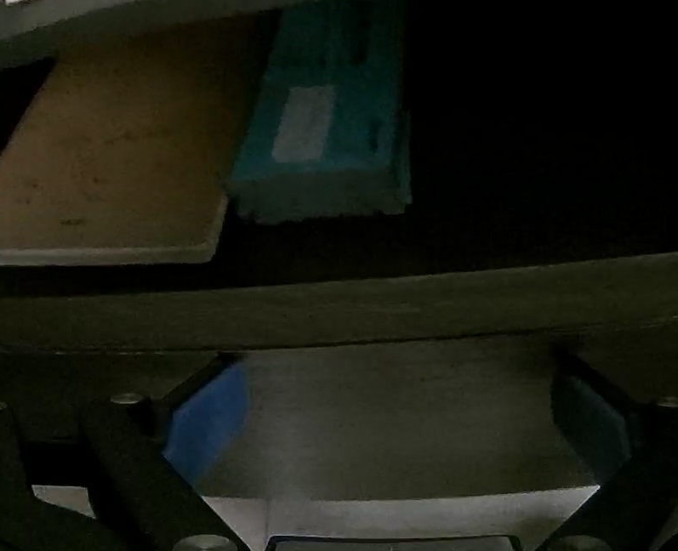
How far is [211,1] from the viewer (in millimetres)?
237

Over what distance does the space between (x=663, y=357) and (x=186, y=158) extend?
29.0cm

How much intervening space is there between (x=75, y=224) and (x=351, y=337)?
272mm

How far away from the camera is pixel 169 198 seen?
33.5 cm

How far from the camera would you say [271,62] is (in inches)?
14.24

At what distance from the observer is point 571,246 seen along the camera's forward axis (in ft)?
0.880

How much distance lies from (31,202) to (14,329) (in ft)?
0.846

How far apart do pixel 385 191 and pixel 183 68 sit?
0.621ft

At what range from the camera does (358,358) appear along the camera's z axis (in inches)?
4.82

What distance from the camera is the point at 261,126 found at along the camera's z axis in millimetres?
334

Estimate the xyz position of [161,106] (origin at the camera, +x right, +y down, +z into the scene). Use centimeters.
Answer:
(-11.4, -10.5, 38.2)

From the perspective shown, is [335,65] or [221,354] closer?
[221,354]

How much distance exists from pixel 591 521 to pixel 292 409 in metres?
0.087

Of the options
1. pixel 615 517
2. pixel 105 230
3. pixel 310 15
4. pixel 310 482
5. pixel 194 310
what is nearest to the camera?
pixel 615 517

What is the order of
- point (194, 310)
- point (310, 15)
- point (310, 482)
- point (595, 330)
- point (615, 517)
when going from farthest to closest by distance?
1. point (310, 15)
2. point (310, 482)
3. point (194, 310)
4. point (595, 330)
5. point (615, 517)

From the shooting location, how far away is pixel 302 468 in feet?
0.550

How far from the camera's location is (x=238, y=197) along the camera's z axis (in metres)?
0.321

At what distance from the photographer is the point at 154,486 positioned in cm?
7.4

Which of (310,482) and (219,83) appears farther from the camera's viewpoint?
(219,83)

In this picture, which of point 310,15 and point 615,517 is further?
point 310,15

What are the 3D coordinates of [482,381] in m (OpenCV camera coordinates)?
(0.029, 0.022, 0.126)

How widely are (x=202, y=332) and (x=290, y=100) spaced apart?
0.779 feet

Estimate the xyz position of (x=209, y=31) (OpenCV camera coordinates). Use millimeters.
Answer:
(-94, -170, 419)
